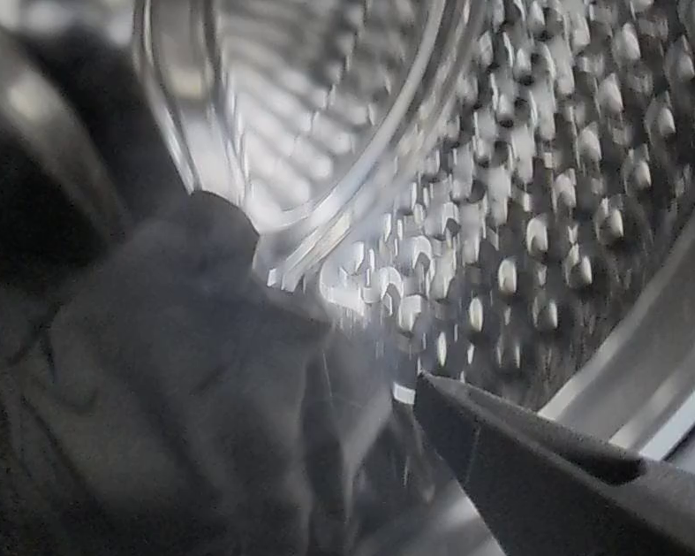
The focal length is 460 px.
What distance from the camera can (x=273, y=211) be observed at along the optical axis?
0.27m

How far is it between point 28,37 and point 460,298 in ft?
0.84

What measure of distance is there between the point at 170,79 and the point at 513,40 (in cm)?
19.2

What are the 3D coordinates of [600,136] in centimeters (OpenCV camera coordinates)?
(12.8, -6.1, 21.8)

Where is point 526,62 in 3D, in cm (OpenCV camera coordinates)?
(10.6, -11.1, 24.1)

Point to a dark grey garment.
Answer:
[135,466]

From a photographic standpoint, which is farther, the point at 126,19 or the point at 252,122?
the point at 252,122

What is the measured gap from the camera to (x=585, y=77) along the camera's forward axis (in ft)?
0.71

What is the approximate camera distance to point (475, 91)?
27.3cm

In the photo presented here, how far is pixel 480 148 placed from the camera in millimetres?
273

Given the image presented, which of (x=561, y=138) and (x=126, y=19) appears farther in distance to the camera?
(x=561, y=138)

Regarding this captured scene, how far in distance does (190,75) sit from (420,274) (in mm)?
178

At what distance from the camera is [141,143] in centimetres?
19.6

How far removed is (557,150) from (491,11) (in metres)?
0.09

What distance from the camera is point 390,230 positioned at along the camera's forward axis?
31.0 cm

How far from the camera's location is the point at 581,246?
0.23 m

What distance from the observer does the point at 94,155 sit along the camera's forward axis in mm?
186

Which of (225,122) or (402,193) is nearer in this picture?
(225,122)
